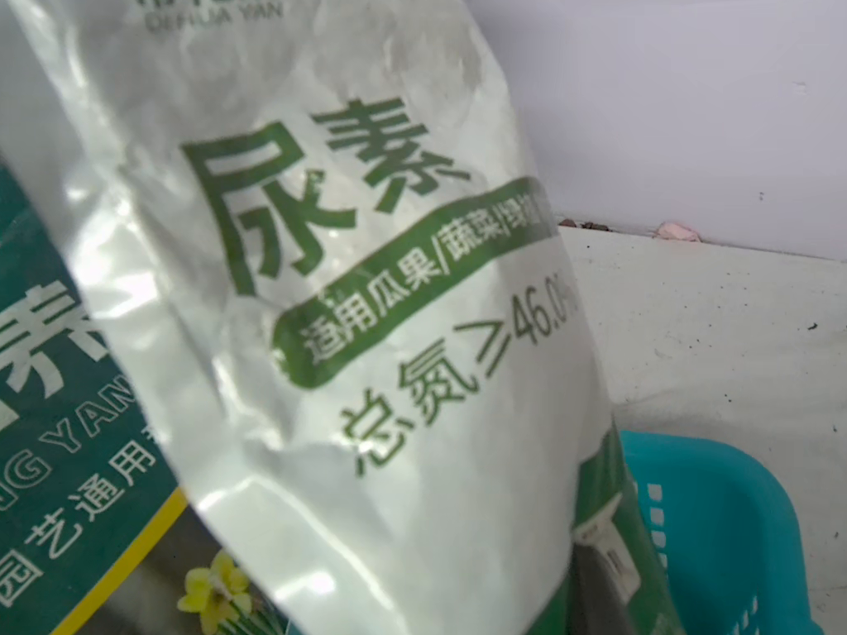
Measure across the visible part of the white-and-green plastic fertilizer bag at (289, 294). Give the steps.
True size ≈ 6.2 cm
Endpoints: (132, 383), (528, 161)
Size in the image = √((528 - 132)² + (383 - 161)²) = 454 px
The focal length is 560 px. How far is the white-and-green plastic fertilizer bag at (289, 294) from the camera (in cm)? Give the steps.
Distance = focal length · true size / size in the image = 560 · 6.2 / 454 = 7.6 cm
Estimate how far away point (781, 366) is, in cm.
38.2
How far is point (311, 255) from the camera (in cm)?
7.0
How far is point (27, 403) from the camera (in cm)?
17.8
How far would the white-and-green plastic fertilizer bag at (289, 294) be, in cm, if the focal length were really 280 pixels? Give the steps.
Distance = focal length · true size / size in the image = 280 · 6.2 / 454 = 3.8 cm
